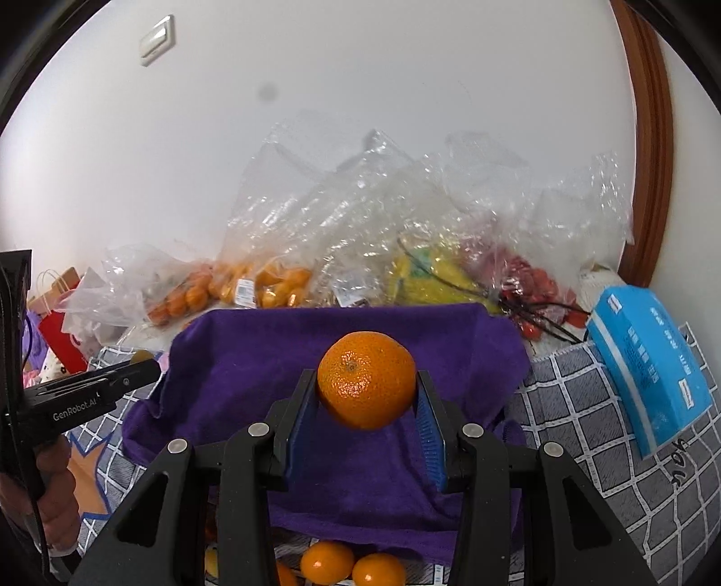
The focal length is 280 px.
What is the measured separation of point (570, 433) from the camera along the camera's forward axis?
161 millimetres

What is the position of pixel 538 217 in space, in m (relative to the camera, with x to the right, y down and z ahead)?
(0.222, -0.114, 0.295)

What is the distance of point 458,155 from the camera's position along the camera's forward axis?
18.1cm

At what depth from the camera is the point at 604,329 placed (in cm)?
19.0

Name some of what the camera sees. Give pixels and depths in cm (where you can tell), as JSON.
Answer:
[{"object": "mandarin", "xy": [366, 380], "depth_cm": 9.8}, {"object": "blue box", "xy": [649, 361]}]

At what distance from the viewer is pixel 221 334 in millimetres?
309

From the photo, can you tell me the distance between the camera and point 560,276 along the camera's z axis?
0.901 ft

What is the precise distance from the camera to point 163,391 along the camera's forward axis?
0.222 metres

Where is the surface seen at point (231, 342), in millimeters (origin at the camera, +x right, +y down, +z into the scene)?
(-162, 43, 305)

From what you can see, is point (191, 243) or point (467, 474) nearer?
point (467, 474)

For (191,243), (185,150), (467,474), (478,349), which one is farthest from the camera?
(191,243)

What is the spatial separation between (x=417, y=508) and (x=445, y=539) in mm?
41

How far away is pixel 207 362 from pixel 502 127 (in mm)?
479

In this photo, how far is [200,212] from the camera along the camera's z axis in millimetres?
405

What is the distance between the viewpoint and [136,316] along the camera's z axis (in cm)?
32.9

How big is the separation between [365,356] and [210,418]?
0.218 m

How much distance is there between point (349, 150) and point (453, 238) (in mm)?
191

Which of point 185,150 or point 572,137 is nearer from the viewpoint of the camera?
point 572,137
